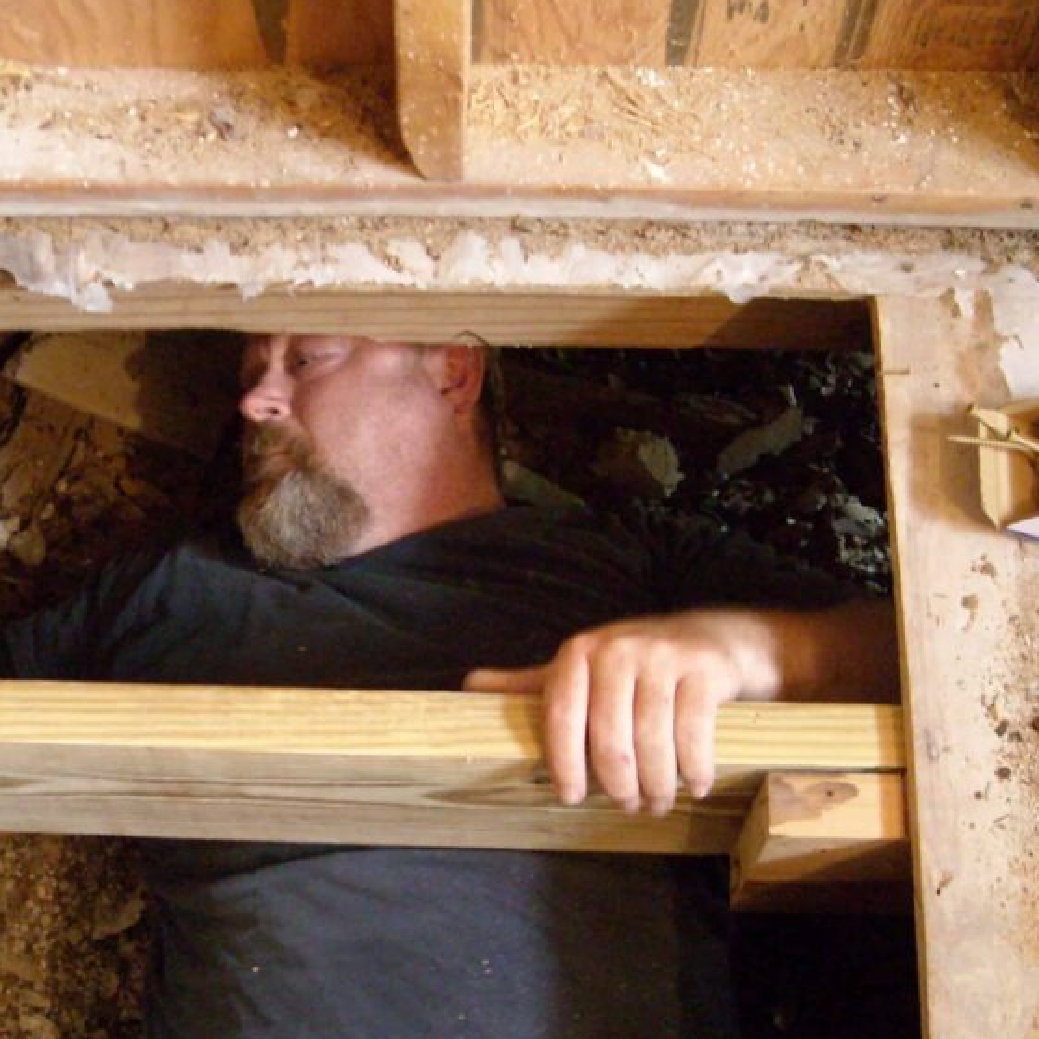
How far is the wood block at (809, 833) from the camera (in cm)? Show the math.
Edge pixels: (731, 859), (911, 859)
Actual span ~ 14.2 cm
Span in the image = 911 - 731 = 180 px
Focal length ~ 1490 px
Distance = focal length * actual span / span in the image = 1490 * 14.2 / 180 = 117.5 cm
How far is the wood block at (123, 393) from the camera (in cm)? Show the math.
Edge pixels: (3, 374), (238, 391)
Actual span ~ 31.6 cm
Span in the image = sqrt((238 - 3)**2 + (391 - 374)**2) = 236 px
Distance = focal length * actual span / span in the image = 1490 * 31.6 / 236 = 199.5 cm
